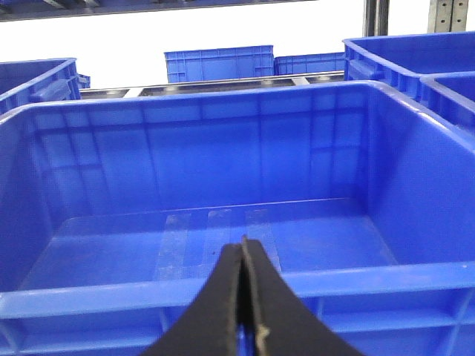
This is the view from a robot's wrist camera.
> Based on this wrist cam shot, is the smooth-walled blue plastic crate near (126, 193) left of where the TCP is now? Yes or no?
yes
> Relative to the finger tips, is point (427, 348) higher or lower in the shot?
lower
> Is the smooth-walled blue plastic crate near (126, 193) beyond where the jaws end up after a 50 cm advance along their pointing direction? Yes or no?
no
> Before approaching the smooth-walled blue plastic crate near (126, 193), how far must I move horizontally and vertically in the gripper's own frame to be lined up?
left: 14.4 cm / down: 12.3 cm
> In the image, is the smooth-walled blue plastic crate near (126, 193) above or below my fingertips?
above
